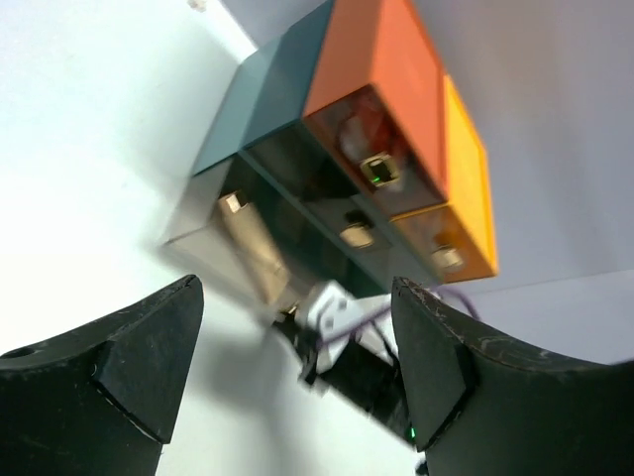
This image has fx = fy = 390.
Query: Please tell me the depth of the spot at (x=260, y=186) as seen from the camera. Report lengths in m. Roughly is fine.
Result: roughly 0.44 m
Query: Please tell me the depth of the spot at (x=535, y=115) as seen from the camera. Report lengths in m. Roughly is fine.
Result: roughly 0.61 m
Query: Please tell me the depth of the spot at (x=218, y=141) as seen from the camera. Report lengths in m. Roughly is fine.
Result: roughly 0.44 m
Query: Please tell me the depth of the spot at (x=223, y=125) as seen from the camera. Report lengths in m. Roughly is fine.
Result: roughly 0.46 m
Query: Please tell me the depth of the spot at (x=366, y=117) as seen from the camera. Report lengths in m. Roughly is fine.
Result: roughly 0.33 m
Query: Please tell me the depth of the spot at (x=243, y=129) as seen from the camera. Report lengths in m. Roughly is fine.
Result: roughly 0.41 m
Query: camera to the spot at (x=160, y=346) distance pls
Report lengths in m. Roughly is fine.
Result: roughly 0.11 m
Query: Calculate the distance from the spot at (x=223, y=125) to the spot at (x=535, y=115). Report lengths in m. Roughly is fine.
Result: roughly 0.49 m
